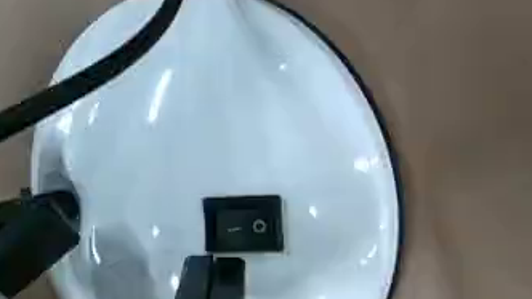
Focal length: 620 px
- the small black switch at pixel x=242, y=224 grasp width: 16 mm
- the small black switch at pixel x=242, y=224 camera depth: 185 mm
